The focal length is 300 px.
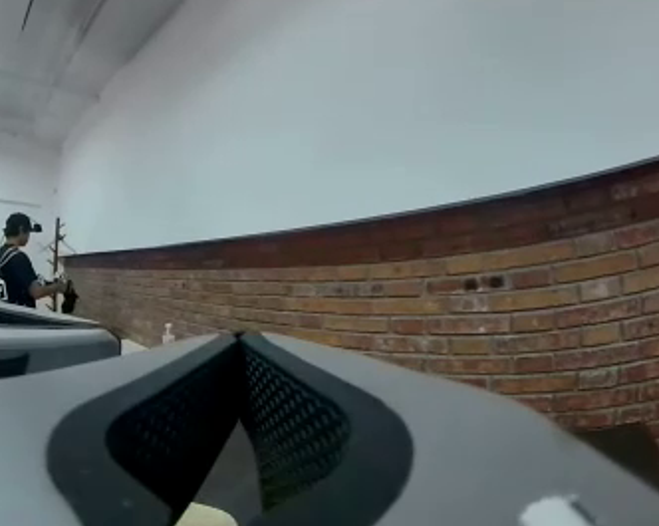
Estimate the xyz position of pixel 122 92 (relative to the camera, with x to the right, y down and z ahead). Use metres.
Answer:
(-1.641, -1.339, 1.751)

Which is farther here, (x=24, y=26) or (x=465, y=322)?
(x=24, y=26)

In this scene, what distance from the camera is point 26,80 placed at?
1.499 m

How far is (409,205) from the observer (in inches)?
32.46

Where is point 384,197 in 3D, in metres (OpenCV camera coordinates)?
(0.158, -0.180, 0.856)

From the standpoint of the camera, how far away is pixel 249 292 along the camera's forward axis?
131.2cm

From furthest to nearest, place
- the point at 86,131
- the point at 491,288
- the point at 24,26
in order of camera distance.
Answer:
the point at 86,131
the point at 24,26
the point at 491,288

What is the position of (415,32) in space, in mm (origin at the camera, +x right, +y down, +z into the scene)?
(297, -651, 737)

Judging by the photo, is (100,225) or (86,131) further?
(86,131)

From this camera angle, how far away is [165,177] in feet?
4.637

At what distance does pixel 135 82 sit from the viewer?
5.319 ft

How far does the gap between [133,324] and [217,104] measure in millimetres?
1685

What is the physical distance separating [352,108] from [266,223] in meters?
0.502

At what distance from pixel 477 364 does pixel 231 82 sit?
4.615ft

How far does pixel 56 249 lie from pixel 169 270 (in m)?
1.266

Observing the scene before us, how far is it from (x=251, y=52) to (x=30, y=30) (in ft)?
6.922

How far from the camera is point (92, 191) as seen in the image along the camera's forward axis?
2.062 m

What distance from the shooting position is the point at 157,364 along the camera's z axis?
84 millimetres

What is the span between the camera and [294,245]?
1.171 metres

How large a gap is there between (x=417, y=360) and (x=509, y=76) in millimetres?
832

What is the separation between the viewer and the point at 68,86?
1.788 m

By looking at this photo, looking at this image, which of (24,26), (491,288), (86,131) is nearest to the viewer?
(491,288)

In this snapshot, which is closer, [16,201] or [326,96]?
[326,96]
